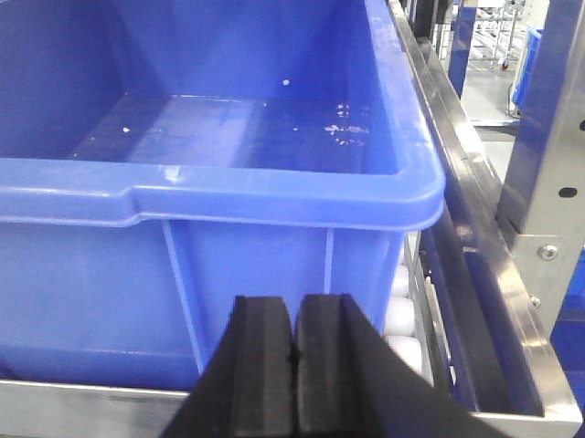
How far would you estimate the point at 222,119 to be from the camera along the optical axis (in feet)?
1.895

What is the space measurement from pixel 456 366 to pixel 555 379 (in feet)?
0.253

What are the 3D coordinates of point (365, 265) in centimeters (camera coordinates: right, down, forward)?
(3.1, 2.7, 19.5)

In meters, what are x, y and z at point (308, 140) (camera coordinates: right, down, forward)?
(0.019, -0.075, 0.535)

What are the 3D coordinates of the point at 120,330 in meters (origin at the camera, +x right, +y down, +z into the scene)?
(-0.087, 0.064, 0.229)

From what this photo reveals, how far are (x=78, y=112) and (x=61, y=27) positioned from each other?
91 mm

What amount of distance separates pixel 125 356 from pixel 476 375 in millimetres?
229

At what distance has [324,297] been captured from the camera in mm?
108

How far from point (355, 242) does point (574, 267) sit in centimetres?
26.1

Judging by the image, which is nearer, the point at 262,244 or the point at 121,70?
the point at 262,244

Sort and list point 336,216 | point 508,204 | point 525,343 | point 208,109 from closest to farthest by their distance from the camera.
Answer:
point 336,216
point 525,343
point 508,204
point 208,109

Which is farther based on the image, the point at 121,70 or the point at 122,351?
the point at 121,70

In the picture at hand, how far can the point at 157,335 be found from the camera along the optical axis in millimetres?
230

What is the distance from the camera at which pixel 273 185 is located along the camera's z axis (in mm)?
165

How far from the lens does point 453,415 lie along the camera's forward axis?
0.067 meters

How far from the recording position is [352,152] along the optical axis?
507 millimetres

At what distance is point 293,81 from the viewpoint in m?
0.612

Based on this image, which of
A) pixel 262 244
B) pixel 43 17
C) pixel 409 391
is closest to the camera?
pixel 409 391

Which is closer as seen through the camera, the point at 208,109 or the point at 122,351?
the point at 122,351

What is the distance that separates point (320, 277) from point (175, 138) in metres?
0.388

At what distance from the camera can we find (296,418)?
0.242ft

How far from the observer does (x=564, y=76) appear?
11.05 inches

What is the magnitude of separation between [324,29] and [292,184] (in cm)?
46.1
